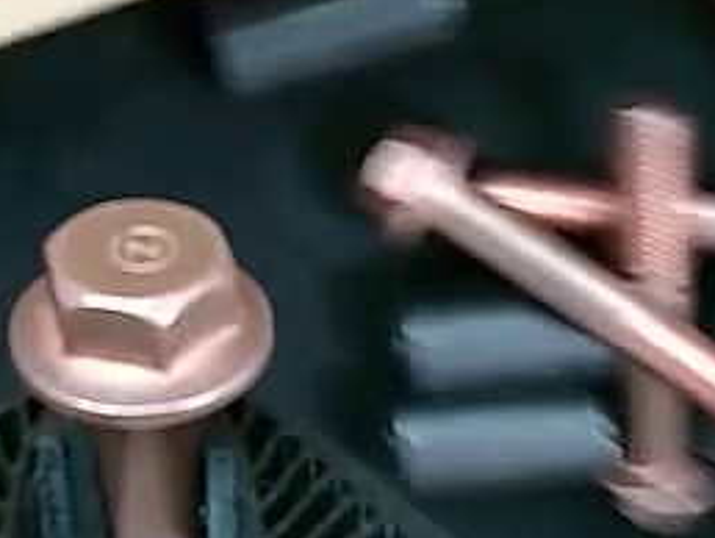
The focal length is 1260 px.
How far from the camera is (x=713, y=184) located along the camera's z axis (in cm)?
20.0

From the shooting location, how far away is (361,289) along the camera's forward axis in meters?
0.202

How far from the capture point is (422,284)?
20.2cm

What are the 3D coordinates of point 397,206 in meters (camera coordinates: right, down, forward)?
(0.006, -0.009, 0.189)

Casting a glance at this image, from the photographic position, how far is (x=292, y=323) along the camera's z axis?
0.664 ft

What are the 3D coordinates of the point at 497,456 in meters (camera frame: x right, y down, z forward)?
(0.022, 0.030, 0.204)

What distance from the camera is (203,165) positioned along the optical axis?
0.192 m

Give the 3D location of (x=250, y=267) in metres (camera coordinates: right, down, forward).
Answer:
(-0.017, 0.000, 0.198)

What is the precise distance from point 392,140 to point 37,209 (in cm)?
5.6

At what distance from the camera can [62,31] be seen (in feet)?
0.609

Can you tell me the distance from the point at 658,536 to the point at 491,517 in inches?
1.14

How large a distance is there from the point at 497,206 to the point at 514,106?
0.016 meters

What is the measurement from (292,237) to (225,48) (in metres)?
0.034

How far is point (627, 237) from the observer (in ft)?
0.637

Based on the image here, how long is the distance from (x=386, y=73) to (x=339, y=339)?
0.044 meters

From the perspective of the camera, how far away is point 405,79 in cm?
19.3

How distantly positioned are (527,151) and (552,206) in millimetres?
10

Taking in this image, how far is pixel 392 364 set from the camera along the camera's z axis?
207 mm
